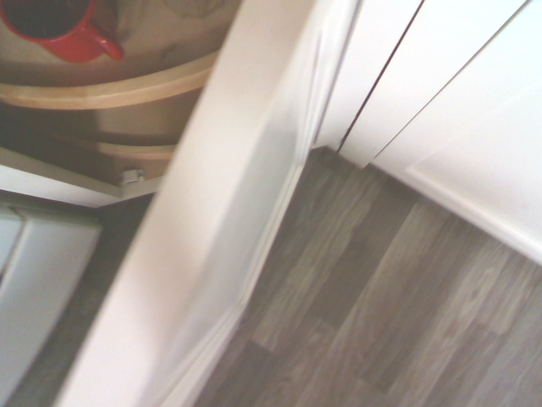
[INFO] the spot at pixel (102, 103) camera range: 501 mm
[INFO] the spot at pixel (530, 25) camera range: 340 mm
[INFO] the spot at pixel (223, 198) camera range: 142 mm
[INFO] the spot at pixel (421, 53) camera range: 445 mm
[INFO] the spot at pixel (324, 156) camera range: 925 mm
[INFO] the spot at pixel (35, 383) camera range: 914 mm
